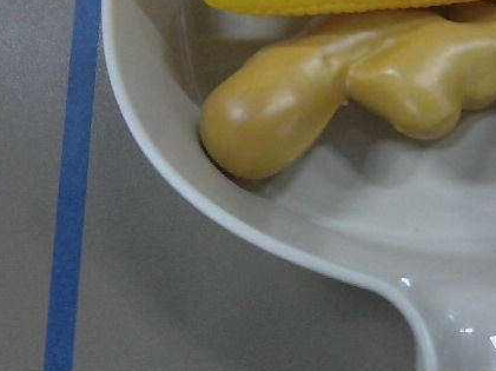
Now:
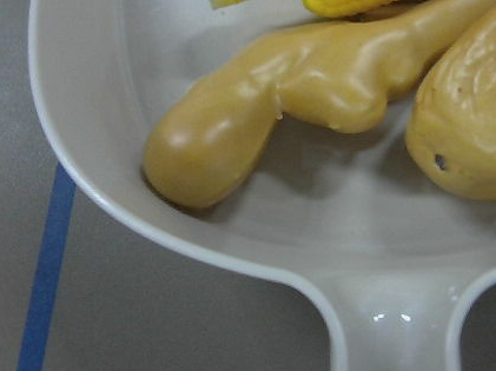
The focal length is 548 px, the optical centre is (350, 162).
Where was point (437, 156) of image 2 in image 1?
moved
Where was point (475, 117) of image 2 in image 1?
moved
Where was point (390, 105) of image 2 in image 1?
moved
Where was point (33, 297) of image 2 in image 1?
[58, 224]
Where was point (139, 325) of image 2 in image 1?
[181, 254]
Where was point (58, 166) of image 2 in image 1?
[70, 75]
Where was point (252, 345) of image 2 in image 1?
[309, 274]
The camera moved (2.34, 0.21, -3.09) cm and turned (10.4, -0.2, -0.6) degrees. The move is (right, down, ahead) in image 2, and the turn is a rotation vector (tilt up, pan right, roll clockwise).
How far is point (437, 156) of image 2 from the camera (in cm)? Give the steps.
Match in image 1: it moved, so can't triangulate
Depth ≈ 16.1 cm
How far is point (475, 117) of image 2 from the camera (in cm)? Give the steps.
Match in image 1: it moved, so can't triangulate
Depth ≈ 15.0 cm
